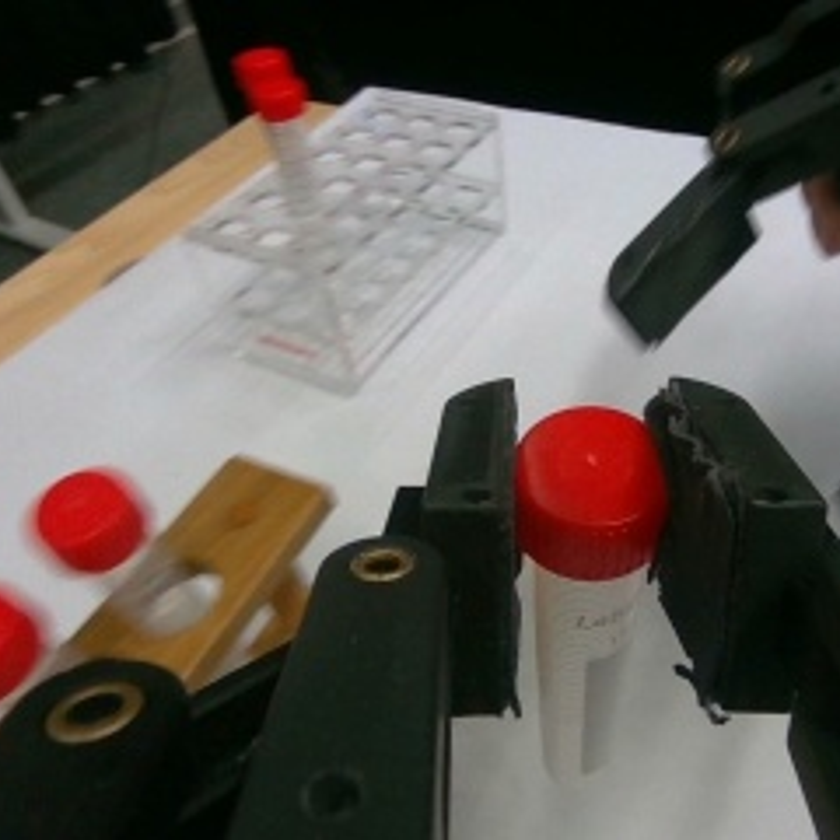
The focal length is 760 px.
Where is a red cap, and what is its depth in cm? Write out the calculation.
Location: (593, 488)
Edges: (586, 407), (596, 578)
Size in pixels = sqrt((596 - 586)^2 + (578 - 407)^2) = 171 px
Actual size ≈ 2.0 cm
Depth = focal length * actual size / size in pixels = 760 * 2.0 / 171 = 8.9 cm
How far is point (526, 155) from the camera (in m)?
0.52
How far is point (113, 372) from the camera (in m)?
0.39
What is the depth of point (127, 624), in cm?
18.8
